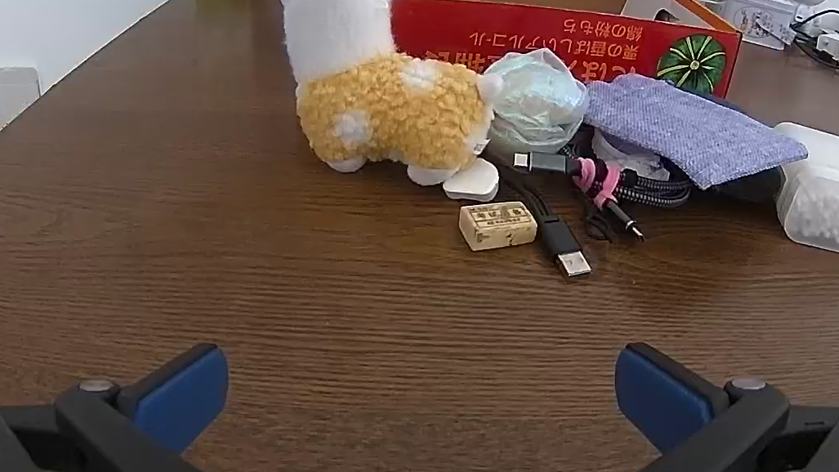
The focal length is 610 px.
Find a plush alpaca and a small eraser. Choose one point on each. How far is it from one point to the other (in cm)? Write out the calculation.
Plush alpaca: pixel (366, 99), depth ≈ 29.3 cm
Small eraser: pixel (502, 224), depth ≈ 27.5 cm
Difference in the image plane ≈ 8.7 cm
Depth difference = 29.3 - 27.5 = 1.8 cm
Total distance = √(difference in the image plane² + depth difference²) = √(8.7² + 1.8²) = 8.9 cm
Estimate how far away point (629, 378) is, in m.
0.123
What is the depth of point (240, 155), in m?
0.336
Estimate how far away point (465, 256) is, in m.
0.273
